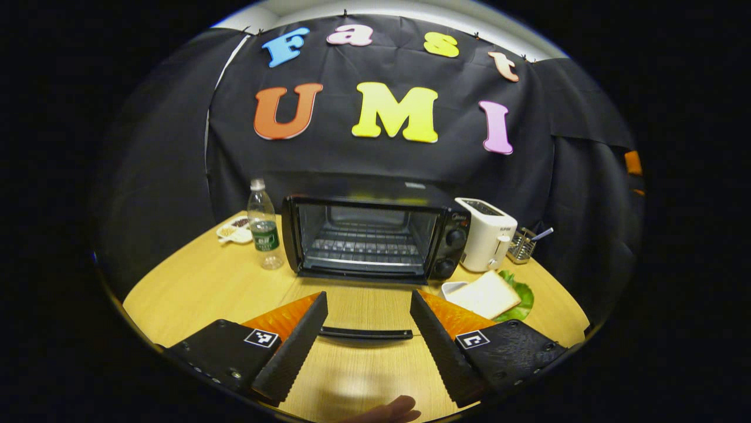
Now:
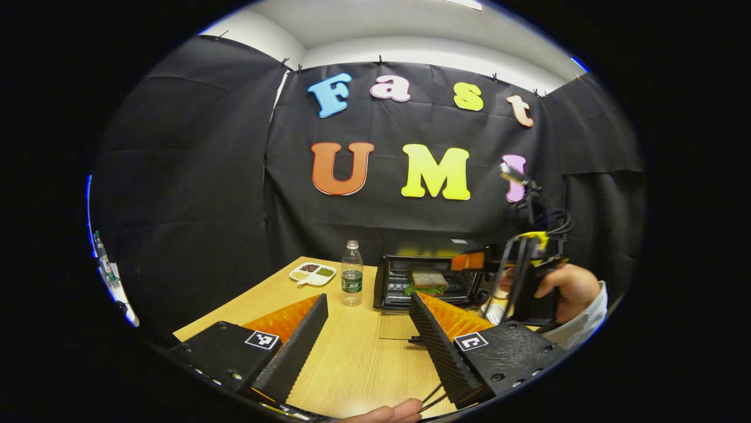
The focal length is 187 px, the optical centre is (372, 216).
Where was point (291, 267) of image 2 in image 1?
[224, 223]
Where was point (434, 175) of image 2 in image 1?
[393, 114]
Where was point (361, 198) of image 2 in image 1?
[306, 140]
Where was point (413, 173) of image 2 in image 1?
[367, 111]
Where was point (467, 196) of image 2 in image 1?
[433, 138]
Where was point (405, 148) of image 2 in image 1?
[359, 86]
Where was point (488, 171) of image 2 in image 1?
[461, 115]
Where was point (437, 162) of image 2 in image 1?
[398, 100]
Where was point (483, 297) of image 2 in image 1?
[444, 269]
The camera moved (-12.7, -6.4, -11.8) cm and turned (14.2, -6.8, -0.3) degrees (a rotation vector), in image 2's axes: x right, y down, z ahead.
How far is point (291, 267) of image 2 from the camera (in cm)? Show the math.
Same point in image 1: (224, 223)
Lens distortion: too large to triangulate
Depth by eye ≈ 65.0 cm
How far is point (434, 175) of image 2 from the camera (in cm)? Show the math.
Same point in image 1: (393, 114)
Lens distortion: too large to triangulate
Depth by eye ≈ 81.3 cm
